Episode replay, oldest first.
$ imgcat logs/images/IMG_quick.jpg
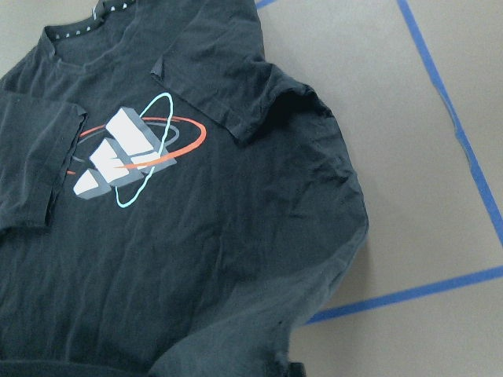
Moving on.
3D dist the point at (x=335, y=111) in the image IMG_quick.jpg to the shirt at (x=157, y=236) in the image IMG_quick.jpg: 27.2 centimetres
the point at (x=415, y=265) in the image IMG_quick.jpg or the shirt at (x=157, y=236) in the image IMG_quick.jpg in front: the point at (x=415, y=265) in the image IMG_quick.jpg
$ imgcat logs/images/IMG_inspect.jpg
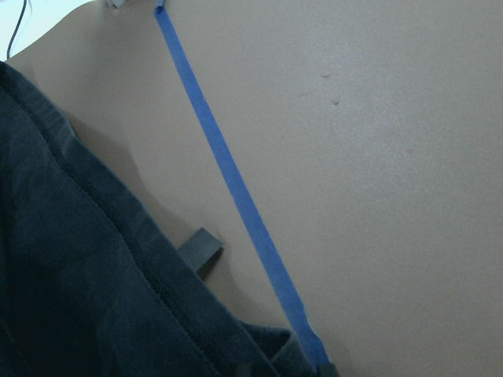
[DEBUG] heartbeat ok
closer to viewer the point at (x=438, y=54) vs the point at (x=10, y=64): the point at (x=438, y=54)
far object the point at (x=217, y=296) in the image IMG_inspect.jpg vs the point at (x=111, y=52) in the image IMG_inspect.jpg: the point at (x=111, y=52) in the image IMG_inspect.jpg
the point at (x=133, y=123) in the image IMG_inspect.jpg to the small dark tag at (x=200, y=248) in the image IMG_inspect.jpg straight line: 11.2 centimetres
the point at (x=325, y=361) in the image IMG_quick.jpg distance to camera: 38.1 centimetres
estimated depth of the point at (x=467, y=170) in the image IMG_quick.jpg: 37.4 centimetres
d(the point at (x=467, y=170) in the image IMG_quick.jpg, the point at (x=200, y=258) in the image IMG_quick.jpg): 31.3 centimetres
